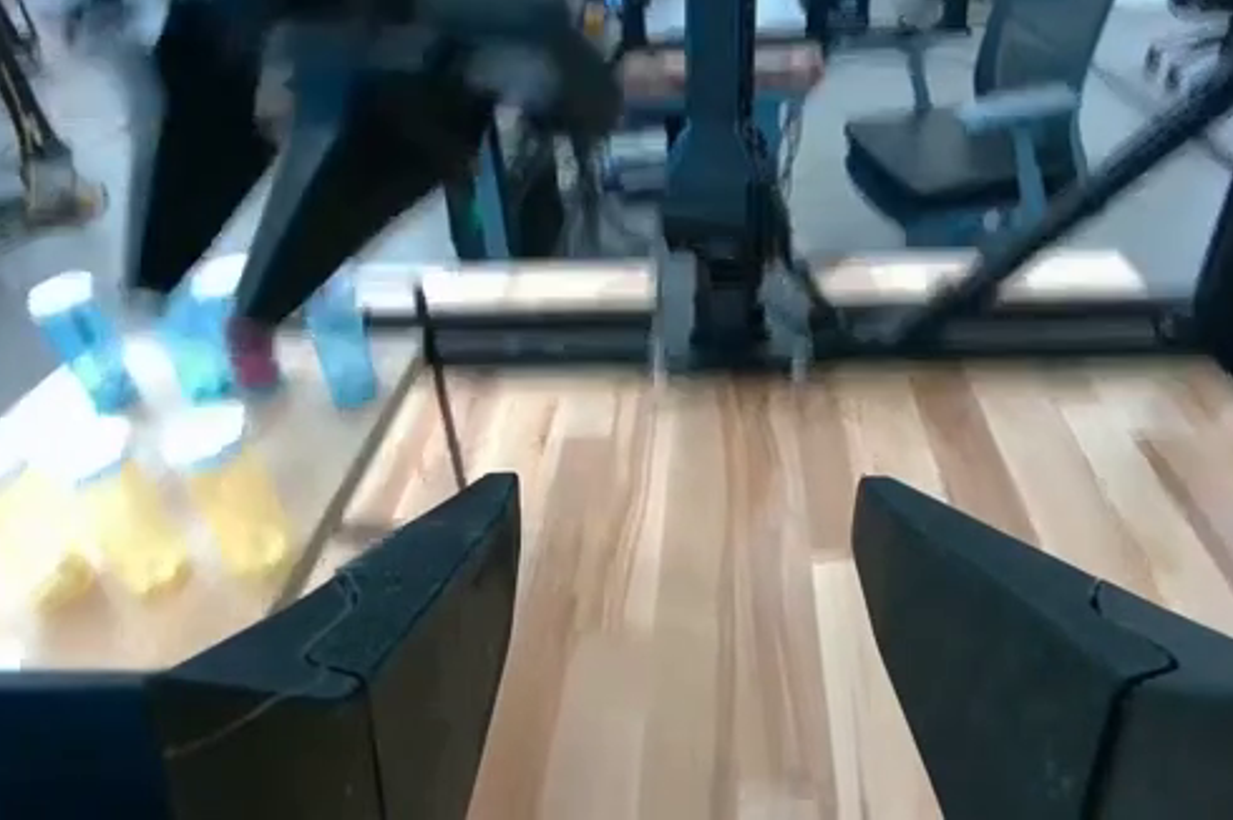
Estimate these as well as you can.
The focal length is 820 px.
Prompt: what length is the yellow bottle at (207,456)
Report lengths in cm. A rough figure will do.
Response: 6

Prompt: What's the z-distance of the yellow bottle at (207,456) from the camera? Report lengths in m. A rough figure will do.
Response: 0.27

